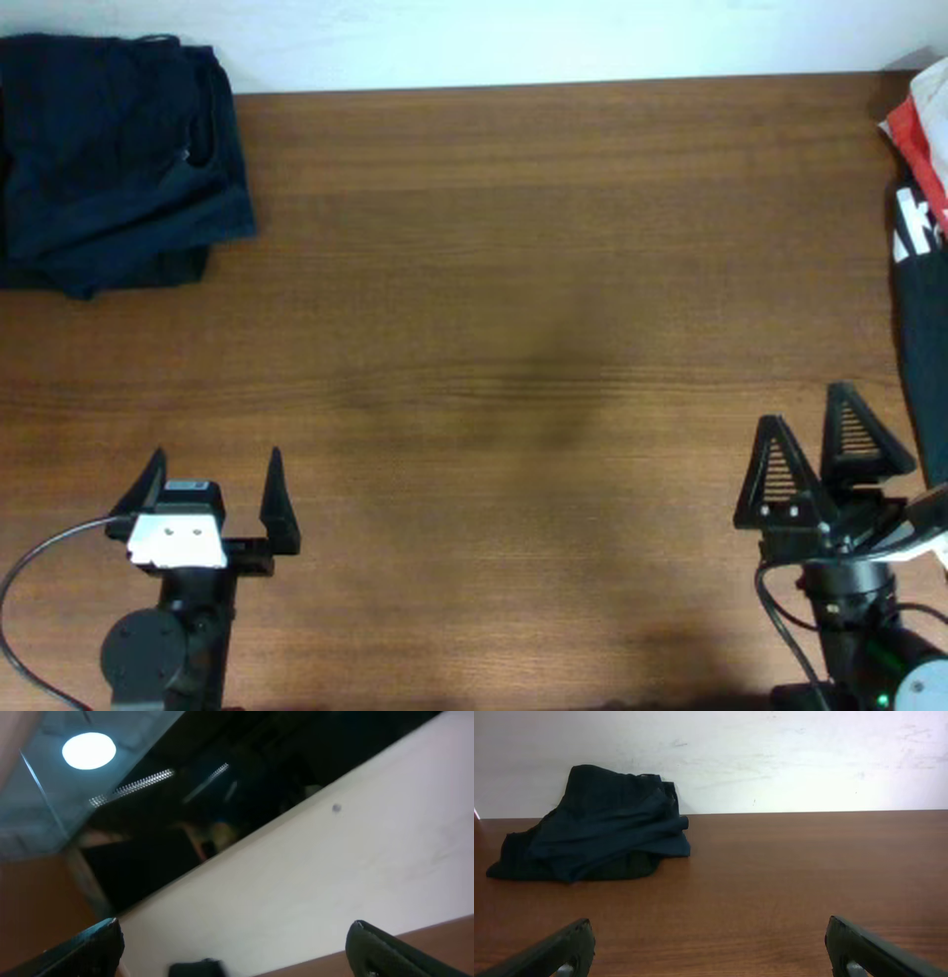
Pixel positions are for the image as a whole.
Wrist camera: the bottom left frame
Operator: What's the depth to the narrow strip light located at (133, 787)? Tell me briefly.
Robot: About 1.69 m from the camera.
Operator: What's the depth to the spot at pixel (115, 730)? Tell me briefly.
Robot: About 1.67 m from the camera.
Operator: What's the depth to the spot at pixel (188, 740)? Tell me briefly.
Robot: About 1.45 m from the camera.
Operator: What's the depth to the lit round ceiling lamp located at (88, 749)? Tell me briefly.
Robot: About 1.12 m from the camera.
